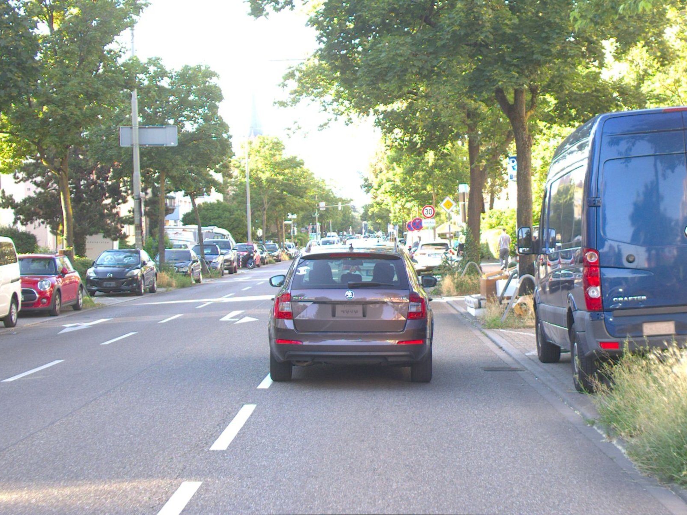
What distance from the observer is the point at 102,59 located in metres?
37.0

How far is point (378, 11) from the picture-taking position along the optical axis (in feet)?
91.5

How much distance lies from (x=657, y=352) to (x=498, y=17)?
11.9 m

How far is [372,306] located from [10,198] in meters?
62.0

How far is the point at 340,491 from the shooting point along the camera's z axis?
9081 millimetres

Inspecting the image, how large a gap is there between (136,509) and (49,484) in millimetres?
1080

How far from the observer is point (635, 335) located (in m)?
13.1

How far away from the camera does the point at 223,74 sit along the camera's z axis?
55647 millimetres

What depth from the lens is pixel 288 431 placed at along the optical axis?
11.8 m

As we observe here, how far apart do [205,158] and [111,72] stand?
51.5 ft

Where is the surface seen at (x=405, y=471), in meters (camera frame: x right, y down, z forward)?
(0.41, 1.42, 9.80)

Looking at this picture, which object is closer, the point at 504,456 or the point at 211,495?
the point at 211,495

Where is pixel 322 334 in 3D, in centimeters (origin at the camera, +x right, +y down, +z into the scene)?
(-21, 75, 1450)

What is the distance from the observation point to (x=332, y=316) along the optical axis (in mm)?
14294

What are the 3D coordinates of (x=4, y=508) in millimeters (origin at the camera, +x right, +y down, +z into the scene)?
(-1918, 1415, 8365)

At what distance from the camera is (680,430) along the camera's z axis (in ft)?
30.4

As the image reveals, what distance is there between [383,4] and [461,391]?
37.8 feet

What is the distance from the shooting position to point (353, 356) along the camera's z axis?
14.4m

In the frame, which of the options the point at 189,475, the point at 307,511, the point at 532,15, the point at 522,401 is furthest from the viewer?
the point at 532,15

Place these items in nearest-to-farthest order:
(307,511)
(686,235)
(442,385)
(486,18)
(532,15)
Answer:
1. (307,511)
2. (686,235)
3. (442,385)
4. (486,18)
5. (532,15)

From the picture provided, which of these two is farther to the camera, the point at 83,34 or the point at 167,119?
the point at 167,119

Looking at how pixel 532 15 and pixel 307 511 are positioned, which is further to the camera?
pixel 532 15

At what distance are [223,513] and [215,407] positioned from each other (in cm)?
525
